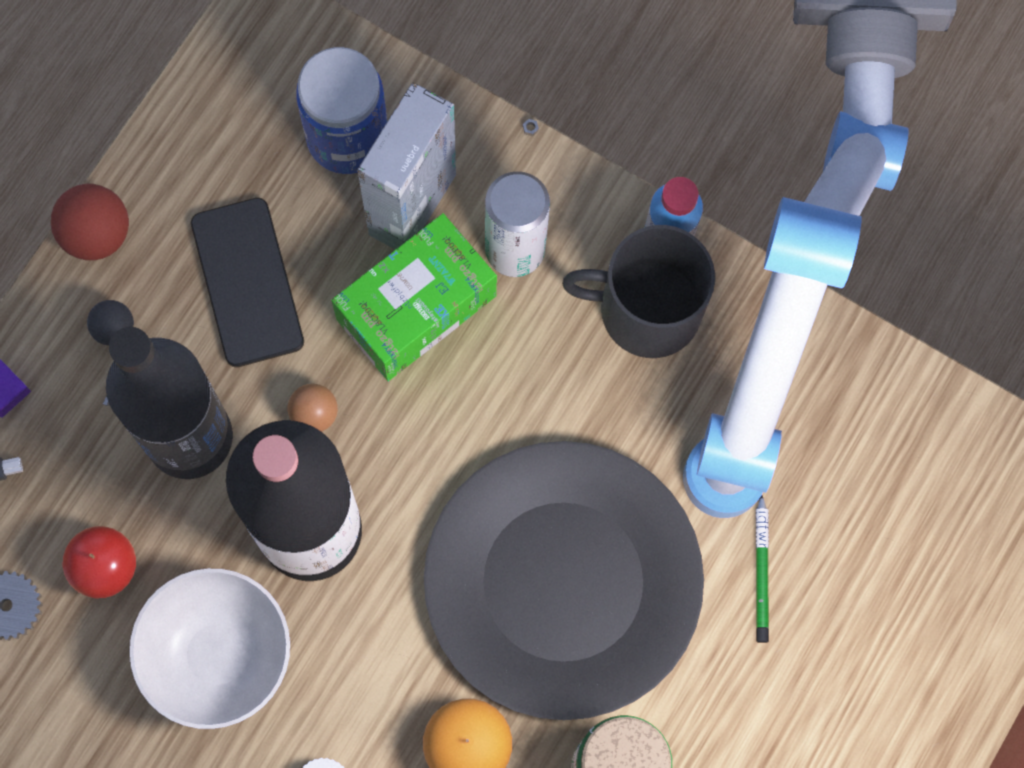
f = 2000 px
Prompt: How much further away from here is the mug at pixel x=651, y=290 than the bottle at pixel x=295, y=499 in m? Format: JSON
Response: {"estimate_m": 0.32}

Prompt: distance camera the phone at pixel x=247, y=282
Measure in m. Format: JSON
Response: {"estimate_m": 1.75}

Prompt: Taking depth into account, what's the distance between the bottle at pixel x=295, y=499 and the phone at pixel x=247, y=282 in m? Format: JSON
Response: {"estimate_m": 0.36}

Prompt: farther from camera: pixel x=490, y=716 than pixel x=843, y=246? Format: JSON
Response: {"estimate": true}

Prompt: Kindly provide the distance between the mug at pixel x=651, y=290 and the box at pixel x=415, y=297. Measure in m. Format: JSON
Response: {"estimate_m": 0.22}

